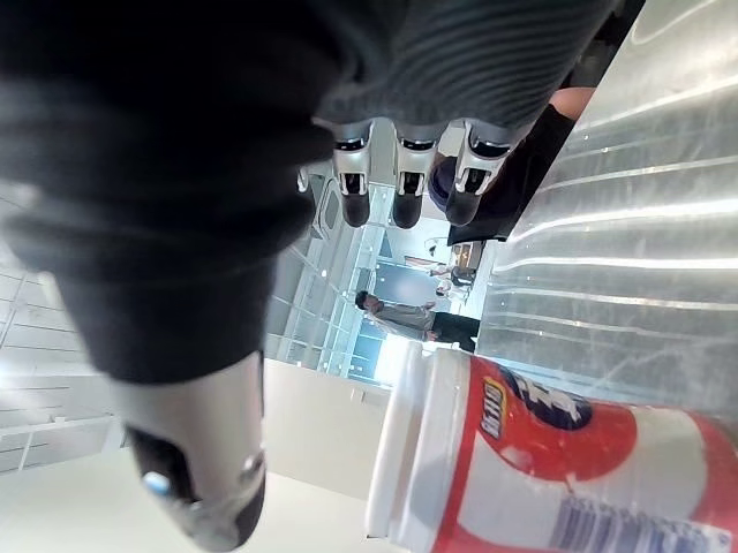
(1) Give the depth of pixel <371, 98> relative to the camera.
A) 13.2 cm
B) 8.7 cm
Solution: B
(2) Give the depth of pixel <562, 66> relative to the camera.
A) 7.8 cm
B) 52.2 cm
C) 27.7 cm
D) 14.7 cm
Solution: A
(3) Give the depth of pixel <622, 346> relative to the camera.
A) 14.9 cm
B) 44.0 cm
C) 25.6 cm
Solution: A
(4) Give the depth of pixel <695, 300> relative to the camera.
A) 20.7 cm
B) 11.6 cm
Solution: B
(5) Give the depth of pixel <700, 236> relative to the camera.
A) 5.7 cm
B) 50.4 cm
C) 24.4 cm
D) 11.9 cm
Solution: D
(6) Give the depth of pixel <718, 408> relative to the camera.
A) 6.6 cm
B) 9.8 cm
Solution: B
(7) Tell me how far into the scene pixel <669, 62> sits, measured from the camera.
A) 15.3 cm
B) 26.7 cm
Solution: A
